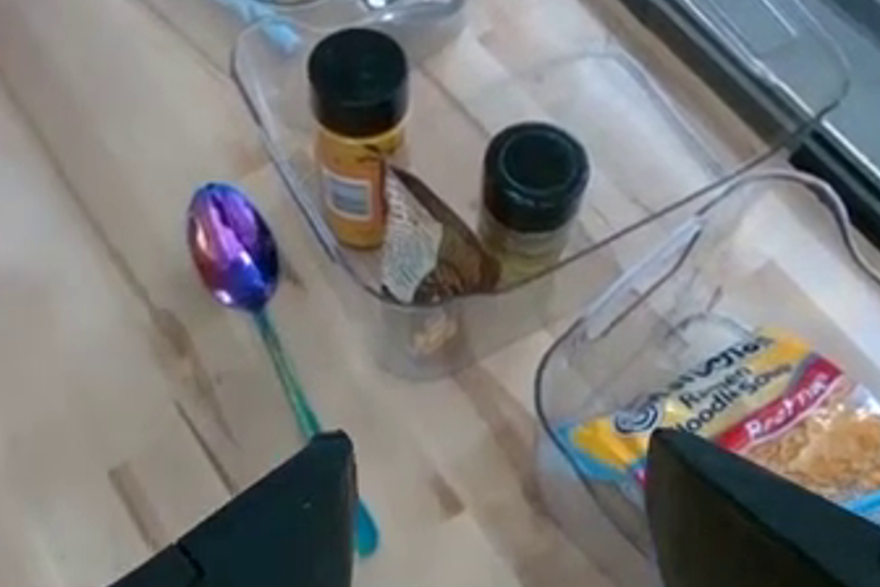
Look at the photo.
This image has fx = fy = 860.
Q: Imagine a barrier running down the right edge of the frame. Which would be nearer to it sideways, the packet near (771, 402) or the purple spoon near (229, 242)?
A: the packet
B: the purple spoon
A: A
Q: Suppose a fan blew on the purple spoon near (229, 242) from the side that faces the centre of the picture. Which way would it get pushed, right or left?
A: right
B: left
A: B
